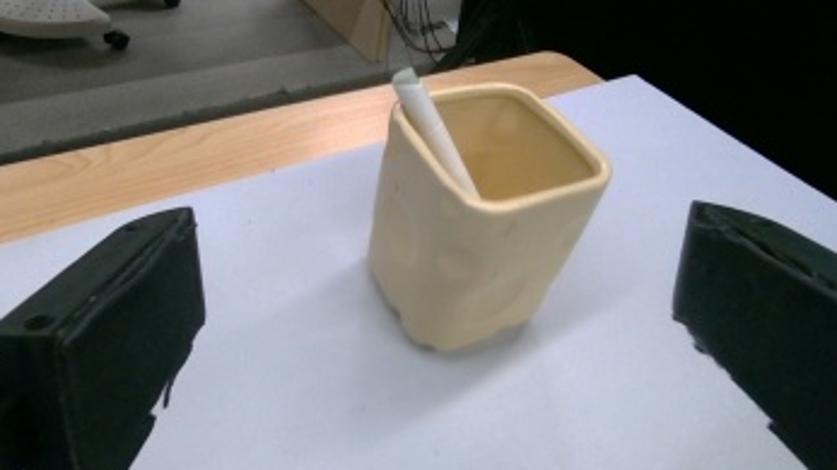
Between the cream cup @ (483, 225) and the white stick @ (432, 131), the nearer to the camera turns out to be the cream cup.
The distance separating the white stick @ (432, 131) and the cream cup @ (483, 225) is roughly 2in.
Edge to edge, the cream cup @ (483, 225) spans 4in.
